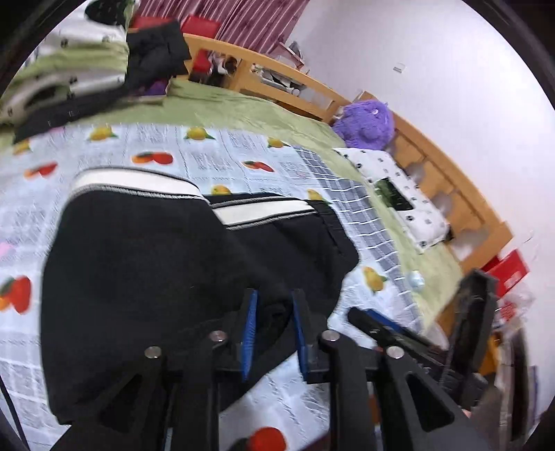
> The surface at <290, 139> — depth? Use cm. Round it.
76
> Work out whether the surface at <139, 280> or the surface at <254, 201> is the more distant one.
surface at <254, 201>
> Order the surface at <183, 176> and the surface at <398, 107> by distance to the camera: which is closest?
surface at <183, 176>
